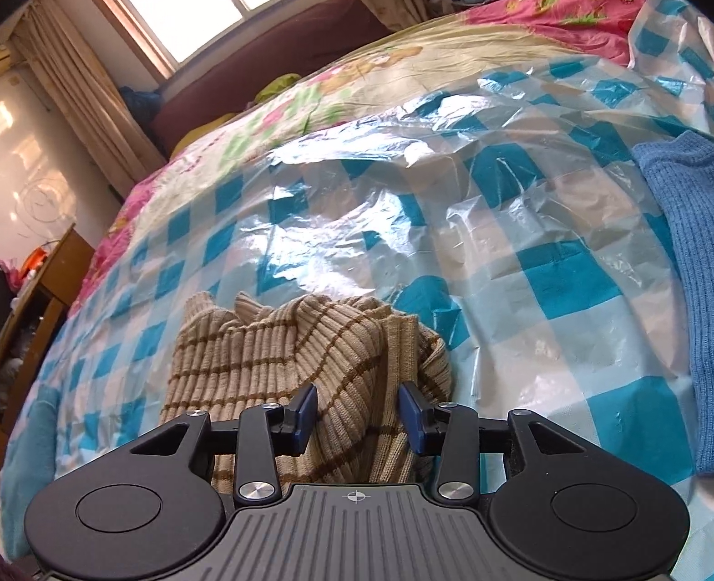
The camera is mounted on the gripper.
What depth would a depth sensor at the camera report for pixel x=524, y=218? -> 8.7 inches
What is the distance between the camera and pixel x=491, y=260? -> 8.4 inches
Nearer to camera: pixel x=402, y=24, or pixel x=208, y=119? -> pixel x=402, y=24
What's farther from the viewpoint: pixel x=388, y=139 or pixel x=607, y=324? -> pixel x=388, y=139
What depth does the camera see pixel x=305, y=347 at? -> 6.8 inches
